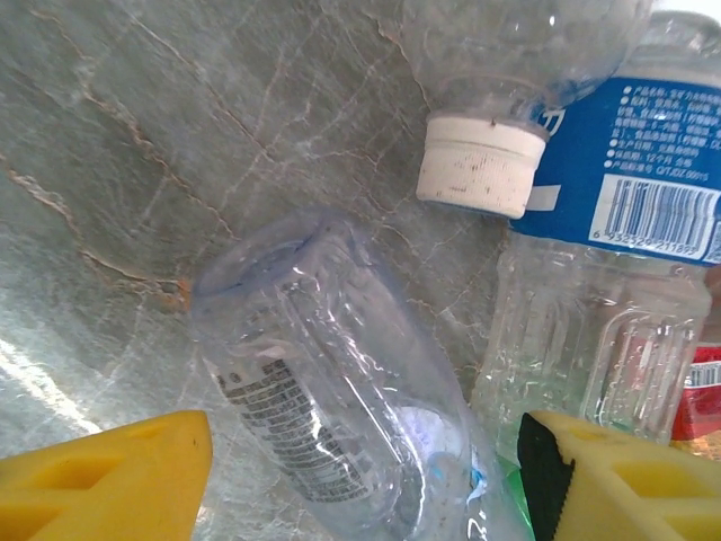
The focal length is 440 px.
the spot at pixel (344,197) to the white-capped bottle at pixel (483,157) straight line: 4.8 centimeters
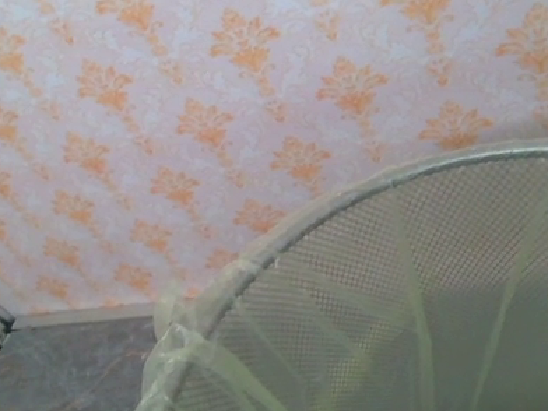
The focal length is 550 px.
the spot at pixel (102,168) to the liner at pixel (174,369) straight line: 39.3 centimeters
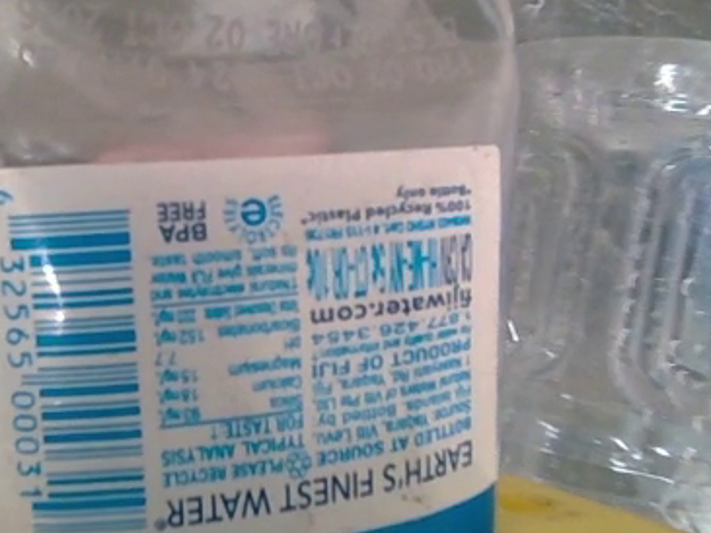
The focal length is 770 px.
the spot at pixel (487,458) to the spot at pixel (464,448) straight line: 0.3 centimeters
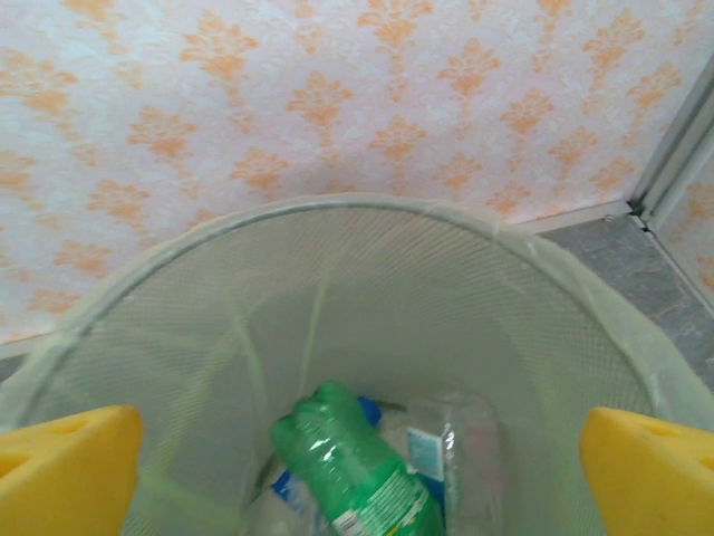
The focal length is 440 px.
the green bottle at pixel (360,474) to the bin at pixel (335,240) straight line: 13.9 centimeters
